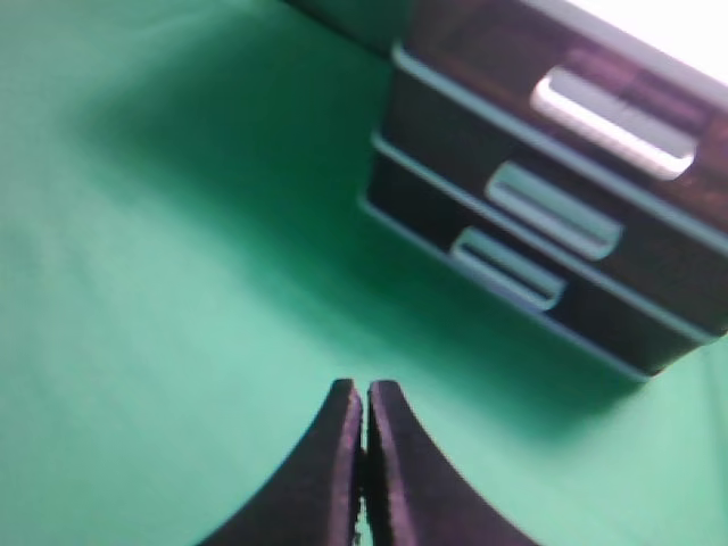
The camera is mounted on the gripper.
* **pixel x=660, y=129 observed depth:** 34.4 cm.
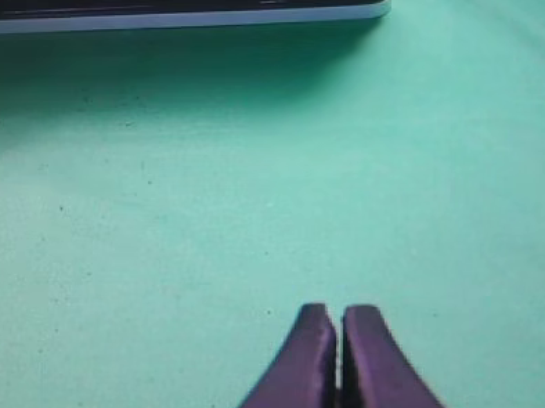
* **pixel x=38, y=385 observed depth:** 27.7 cm.
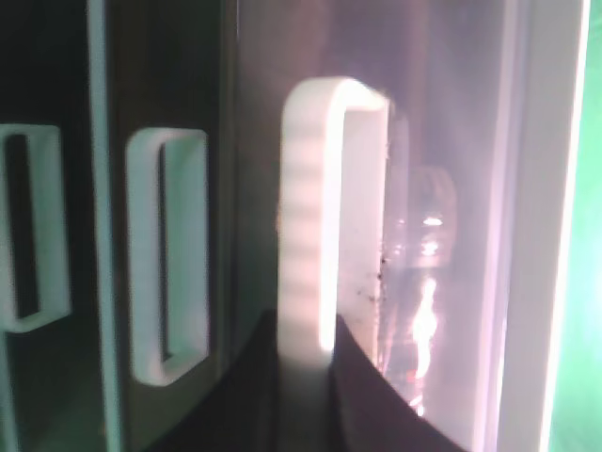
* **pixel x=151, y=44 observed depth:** 20.0 cm.
